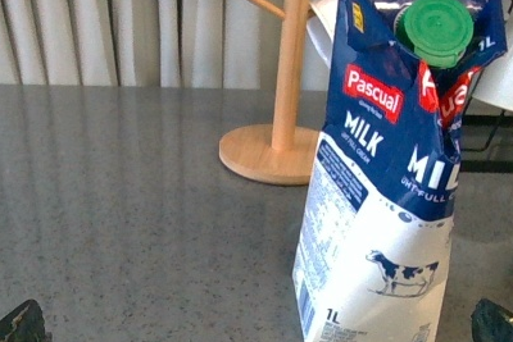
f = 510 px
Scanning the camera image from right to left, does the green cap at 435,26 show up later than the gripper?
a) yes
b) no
b
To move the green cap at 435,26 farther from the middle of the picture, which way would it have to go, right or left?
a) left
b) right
b
